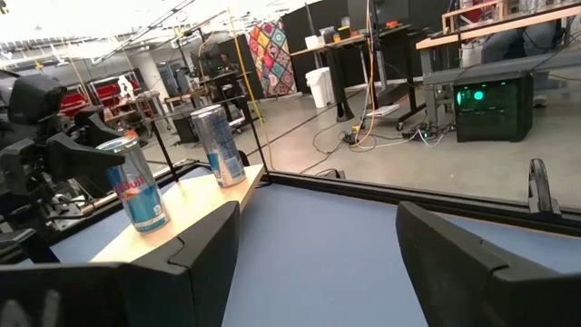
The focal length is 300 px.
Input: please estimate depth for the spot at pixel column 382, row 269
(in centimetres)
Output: I'd estimate 30.7 centimetres.
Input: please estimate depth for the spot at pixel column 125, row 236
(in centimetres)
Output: I'd estimate 45.5 centimetres.
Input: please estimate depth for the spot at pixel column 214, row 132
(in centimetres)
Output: I'd estimate 48.4 centimetres.
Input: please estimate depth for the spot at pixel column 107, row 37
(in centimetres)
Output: I'd estimate 382.1 centimetres.
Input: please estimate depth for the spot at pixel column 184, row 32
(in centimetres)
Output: I'd estimate 401.4 centimetres.
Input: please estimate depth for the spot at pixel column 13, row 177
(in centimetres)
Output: I'd estimate 31.6 centimetres.
